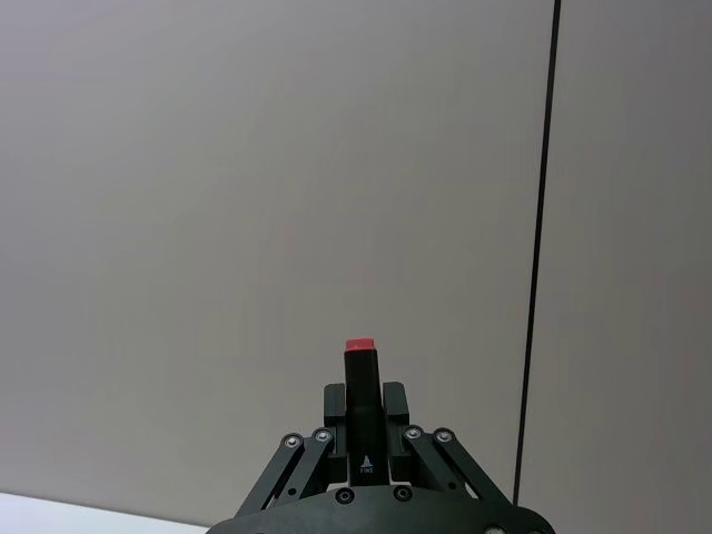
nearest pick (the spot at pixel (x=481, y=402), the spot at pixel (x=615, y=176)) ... The spot at pixel (x=615, y=176)
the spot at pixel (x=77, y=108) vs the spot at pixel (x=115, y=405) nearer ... The spot at pixel (x=77, y=108)
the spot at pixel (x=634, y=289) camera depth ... 12.2 inches
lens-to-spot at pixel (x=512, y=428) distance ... 13.9 inches
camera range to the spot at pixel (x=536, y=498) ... 14.2 inches
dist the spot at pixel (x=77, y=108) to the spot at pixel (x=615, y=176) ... 16.9 inches
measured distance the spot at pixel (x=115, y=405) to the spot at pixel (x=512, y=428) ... 14.7 inches
